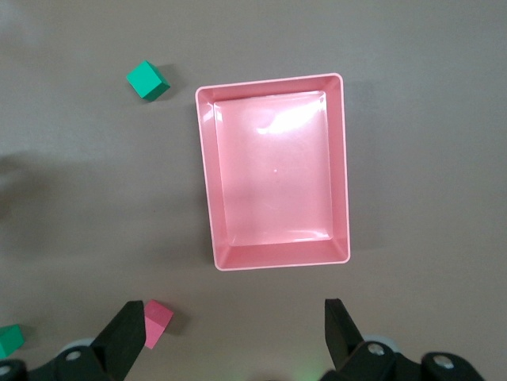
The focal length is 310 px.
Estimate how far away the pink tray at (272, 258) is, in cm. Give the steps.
Actual size ≈ 32.4 cm
Edge pixels: (268, 81), (282, 266)
Size in pixels = √((282 - 268)² + (266 - 81)²) = 186 px
Distance from the camera = focal length × actual size / size in pixels = 310 × 32.4 / 186 = 54.0 cm
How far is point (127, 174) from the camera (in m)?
0.64
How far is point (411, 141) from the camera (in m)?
0.59
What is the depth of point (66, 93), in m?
0.62
